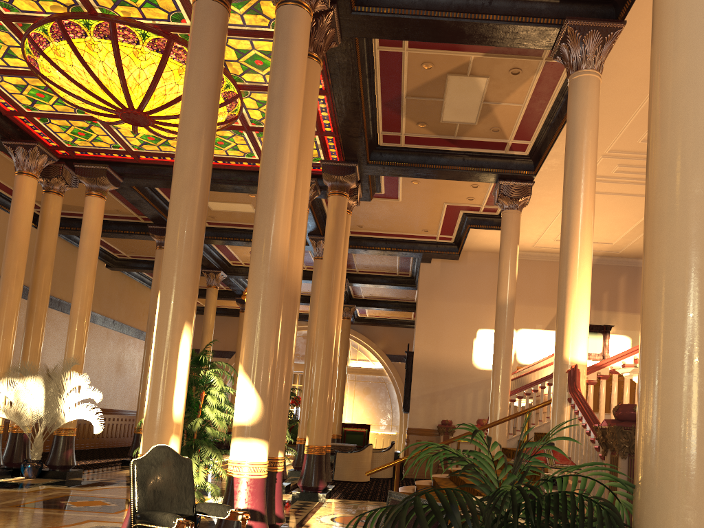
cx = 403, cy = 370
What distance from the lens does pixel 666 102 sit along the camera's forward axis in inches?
88.1

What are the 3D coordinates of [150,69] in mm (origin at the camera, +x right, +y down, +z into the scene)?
(-3349, -3999, 7930)

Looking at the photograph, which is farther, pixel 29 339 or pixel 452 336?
pixel 452 336

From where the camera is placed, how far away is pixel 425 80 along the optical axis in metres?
8.45

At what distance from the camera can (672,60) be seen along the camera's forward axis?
223 cm

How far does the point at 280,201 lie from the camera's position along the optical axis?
5642mm

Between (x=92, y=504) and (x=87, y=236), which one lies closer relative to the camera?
(x=92, y=504)

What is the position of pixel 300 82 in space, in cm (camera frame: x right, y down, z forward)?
(-100, -280, 582)

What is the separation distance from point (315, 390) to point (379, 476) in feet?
18.0

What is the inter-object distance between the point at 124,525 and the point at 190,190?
3.13 meters

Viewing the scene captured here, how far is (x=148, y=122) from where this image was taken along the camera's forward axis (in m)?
8.86

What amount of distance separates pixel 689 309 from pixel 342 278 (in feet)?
31.5

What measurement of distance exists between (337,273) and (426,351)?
245 inches

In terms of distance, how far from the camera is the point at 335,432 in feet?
73.8

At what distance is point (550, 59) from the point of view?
306 inches

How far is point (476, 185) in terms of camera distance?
11862mm

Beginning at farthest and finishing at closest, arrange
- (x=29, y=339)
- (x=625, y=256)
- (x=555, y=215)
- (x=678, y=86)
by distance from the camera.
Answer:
(x=625, y=256), (x=555, y=215), (x=29, y=339), (x=678, y=86)

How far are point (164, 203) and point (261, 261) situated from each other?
9.77m

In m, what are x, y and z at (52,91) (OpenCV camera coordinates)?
(-5.31, -4.23, 9.06)

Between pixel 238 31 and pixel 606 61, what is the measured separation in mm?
4816

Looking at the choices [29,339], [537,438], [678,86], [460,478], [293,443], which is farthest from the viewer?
[293,443]

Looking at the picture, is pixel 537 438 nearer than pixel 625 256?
Yes

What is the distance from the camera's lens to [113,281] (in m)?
20.1
